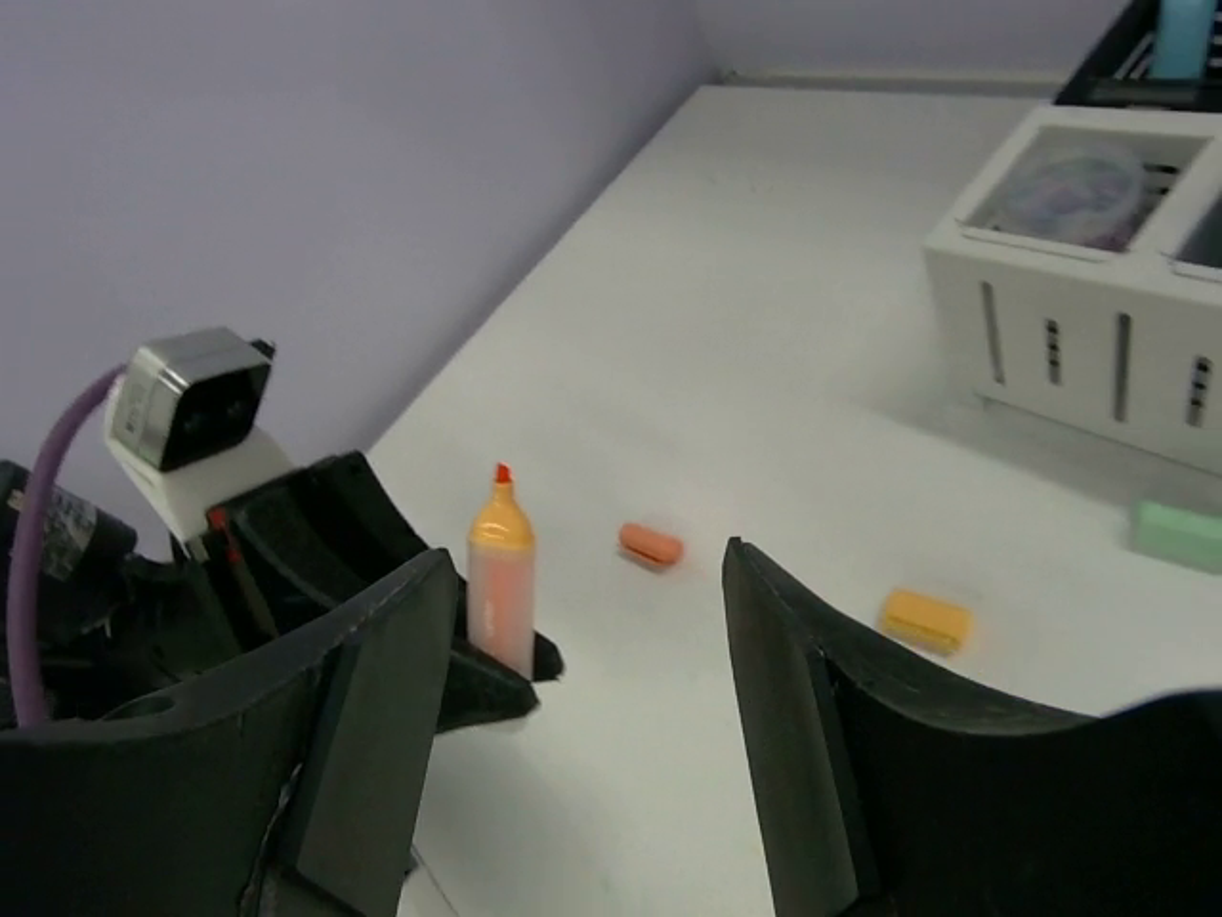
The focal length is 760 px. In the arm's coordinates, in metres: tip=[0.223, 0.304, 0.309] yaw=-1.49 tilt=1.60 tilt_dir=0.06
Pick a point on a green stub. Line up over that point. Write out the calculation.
Green stub: pixel (1169, 533)
Spot straight below the gripper: (900, 881)
Gap right in the picture ≈ 0.160 m
Gap up in the picture ≈ 0.123 m
Picture right, in the arm's axes = (cos(yaw), sin(yaw)) = (cos(-1.49), sin(-1.49)) = (0.081, -0.997)
Picture up, in the arm's axes = (-sin(yaw), cos(yaw)) = (0.997, 0.081)
Move = gap right × picture right + gap up × picture up = 0.160 × (0.081, -0.997) + 0.123 × (0.997, 0.081) = (0.136, -0.150) m
New position = tip + move = (0.223, 0.304) + (0.136, -0.150) = (0.359, 0.154) m
Distance to move = √(0.136² + (-0.150)²) = 0.202 m
Lined up to begin with (within 0.02 m)? 0.202 ≥ 0.02, so no
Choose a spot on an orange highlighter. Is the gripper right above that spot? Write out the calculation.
Orange highlighter: pixel (499, 543)
Spot straight below the gripper: (900, 881)
Gap right in the picture ≈ -0.069 m
Gap up in the picture ≈ 0.066 m
Picture right, in the arm's axes = (cos(yaw), sin(yaw)) = (cos(-1.49), sin(-1.49)) = (0.081, -0.997)
Picture up, in the arm's axes = (-sin(yaw), cos(yaw)) = (0.997, 0.081)
Move = gap right × picture right + gap up × picture up = -0.069 × (0.081, -0.997) + 0.066 × (0.997, 0.081) = (0.060, 0.074) m
New position = tip + move = (0.223, 0.304) + (0.060, 0.074) = (0.283, 0.378) m
Distance to move = √(0.060² + 0.074²) = 0.095 m
Lined up (within 0.02 m)? 0.095 ≥ 0.02, so no
